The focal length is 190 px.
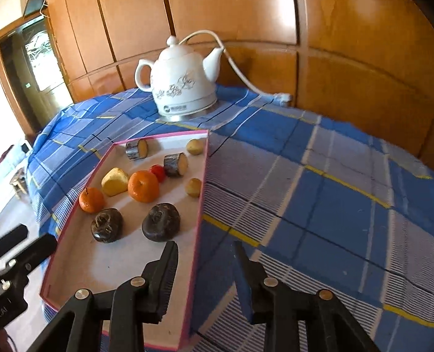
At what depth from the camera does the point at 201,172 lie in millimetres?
274

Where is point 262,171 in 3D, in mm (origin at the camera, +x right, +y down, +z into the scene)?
(65, -6, 271)

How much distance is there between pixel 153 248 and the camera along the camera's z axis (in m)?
0.190

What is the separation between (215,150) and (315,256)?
0.723ft

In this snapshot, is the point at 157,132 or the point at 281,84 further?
the point at 281,84

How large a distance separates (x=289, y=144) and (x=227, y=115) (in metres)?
0.161

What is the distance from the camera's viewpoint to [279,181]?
25.7cm

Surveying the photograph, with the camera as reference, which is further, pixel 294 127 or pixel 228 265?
pixel 294 127

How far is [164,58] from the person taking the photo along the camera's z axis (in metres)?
0.348

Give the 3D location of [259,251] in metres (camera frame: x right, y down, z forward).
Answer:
(0.046, 0.079, 0.185)

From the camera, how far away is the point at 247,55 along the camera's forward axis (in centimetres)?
42.6

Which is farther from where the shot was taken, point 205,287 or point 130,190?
point 130,190

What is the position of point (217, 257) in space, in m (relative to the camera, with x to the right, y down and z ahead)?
(0.001, 0.084, 0.183)

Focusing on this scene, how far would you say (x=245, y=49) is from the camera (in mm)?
417

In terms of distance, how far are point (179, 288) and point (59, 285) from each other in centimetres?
16.9

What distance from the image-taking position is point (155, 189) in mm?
231

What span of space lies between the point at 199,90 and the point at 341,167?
31.6 cm

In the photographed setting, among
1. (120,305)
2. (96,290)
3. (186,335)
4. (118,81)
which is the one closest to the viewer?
(120,305)

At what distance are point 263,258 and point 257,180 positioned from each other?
4.47 inches

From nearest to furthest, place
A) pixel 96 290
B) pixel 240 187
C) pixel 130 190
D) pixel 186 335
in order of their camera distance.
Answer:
1. pixel 186 335
2. pixel 96 290
3. pixel 130 190
4. pixel 240 187

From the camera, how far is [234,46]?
16.68 inches

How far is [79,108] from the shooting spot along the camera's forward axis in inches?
27.31

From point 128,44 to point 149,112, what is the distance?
419 mm
